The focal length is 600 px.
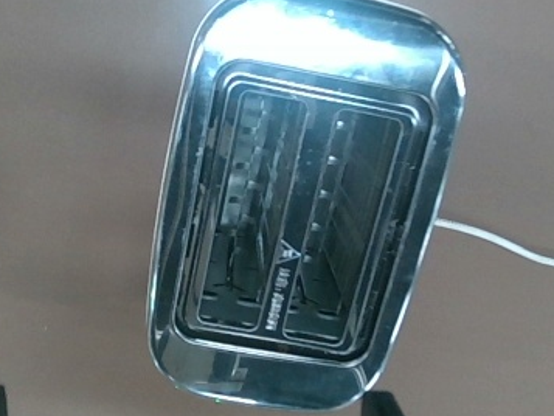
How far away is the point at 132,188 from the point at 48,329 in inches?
6.39

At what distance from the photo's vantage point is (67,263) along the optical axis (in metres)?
0.533

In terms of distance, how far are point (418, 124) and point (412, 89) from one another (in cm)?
2.0

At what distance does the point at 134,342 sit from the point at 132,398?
2.43 inches

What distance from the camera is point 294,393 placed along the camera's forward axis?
376 mm

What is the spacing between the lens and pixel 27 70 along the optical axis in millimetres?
478

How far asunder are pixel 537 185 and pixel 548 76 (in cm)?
9.4

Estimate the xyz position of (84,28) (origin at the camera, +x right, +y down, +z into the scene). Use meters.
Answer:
(-0.156, -0.146, 0.471)

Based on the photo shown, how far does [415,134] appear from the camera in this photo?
0.329 meters

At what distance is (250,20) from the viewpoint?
0.305 meters

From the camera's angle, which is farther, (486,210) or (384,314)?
(486,210)

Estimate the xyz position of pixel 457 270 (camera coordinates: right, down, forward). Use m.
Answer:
(0.162, 0.057, 0.560)

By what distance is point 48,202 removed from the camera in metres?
0.514

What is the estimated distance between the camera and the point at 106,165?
19.98 inches

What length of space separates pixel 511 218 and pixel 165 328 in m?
0.340

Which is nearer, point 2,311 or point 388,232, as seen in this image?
point 388,232

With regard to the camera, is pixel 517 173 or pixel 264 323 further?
pixel 517 173

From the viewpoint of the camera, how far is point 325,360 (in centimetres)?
37.2

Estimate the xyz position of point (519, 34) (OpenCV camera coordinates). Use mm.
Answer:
(196, -141, 499)

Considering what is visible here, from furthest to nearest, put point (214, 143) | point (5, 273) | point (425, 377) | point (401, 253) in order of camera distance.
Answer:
1. point (425, 377)
2. point (5, 273)
3. point (401, 253)
4. point (214, 143)

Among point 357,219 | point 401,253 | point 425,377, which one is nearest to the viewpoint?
point 401,253

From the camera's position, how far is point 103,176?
0.510 meters

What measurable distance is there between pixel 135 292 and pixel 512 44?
0.388 meters
